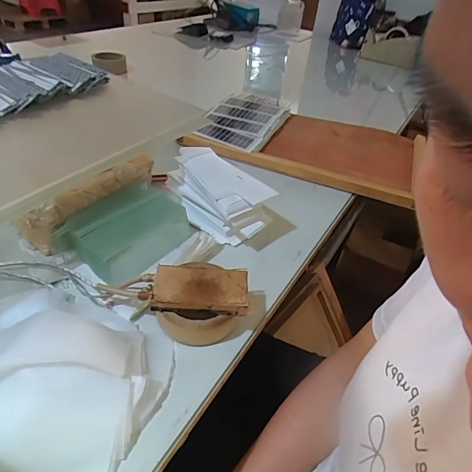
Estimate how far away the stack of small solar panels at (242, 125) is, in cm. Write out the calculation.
Edge pixels: (195, 133), (289, 104)
Real span ~ 21.4 cm
Span in the image = sqrt((289 - 195)**2 + (133 - 104)**2) = 98 px
Focal length ~ 360 px
Distance = focal length * real span / span in the image = 360 * 21.4 / 98 = 78.6 cm
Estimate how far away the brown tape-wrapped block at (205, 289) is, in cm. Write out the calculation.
Edge pixels: (152, 285), (248, 291)
Real span ~ 10.2 cm
Span in the image = sqrt((248 - 152)**2 + (291 - 285)**2) = 96 px
Distance = focal length * real span / span in the image = 360 * 10.2 / 96 = 38.2 cm
